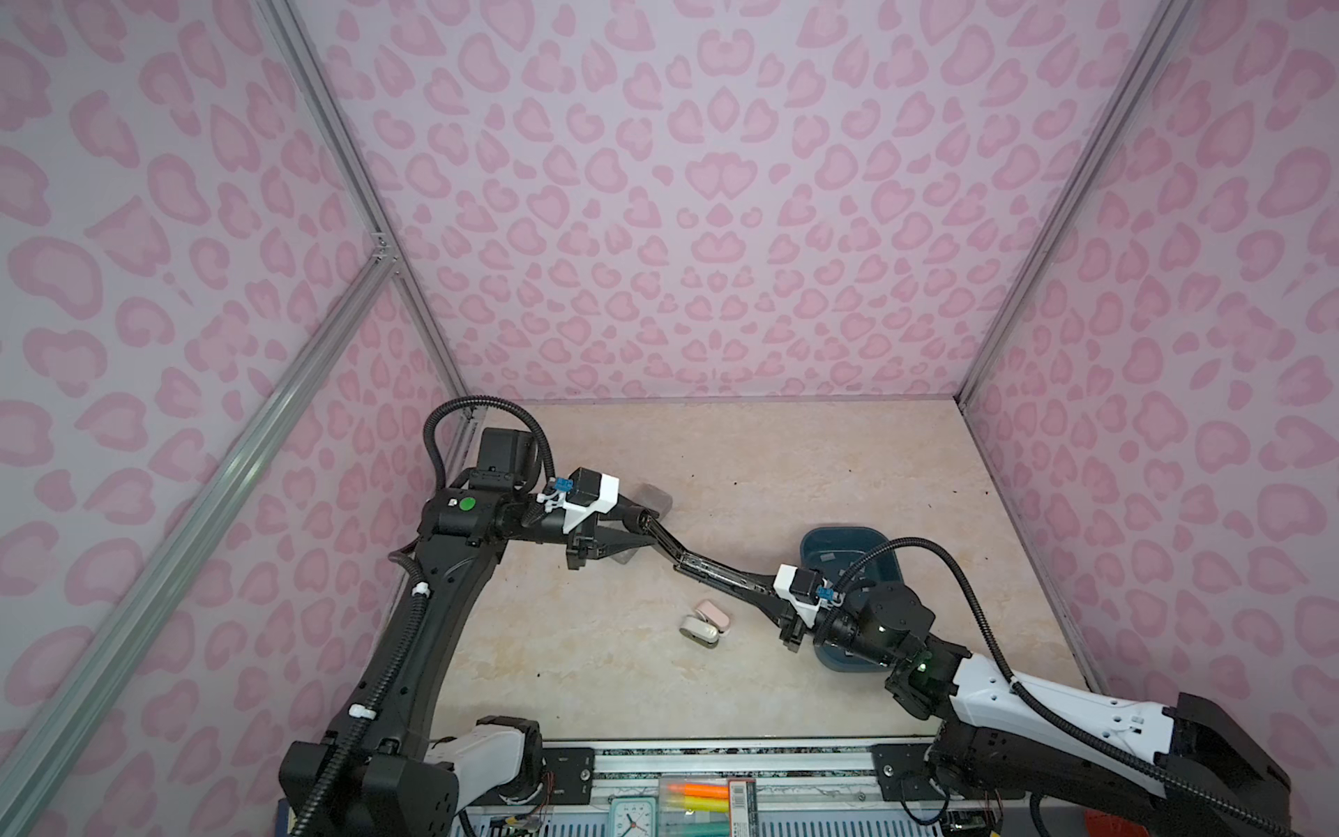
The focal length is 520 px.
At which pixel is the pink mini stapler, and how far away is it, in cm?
(710, 612), 87.7 cm
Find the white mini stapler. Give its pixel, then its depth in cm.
(695, 629), 86.4 cm
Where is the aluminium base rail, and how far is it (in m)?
(867, 787), 0.740 m
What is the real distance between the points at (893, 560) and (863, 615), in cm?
33.9
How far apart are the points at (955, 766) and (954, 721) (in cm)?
11.0
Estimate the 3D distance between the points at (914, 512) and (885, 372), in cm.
35.1
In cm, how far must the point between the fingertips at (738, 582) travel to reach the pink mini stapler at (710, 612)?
20.5
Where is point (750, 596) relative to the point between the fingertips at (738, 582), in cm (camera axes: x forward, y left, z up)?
-0.6, -1.5, -1.8
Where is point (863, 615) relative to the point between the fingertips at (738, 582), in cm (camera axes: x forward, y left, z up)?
-10.0, -13.3, -1.2
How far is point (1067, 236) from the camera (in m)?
0.932
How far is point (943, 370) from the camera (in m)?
1.215
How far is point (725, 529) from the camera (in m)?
1.019
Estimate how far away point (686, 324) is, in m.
1.114
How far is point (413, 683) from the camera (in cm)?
41.6
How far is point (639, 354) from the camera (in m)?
1.169
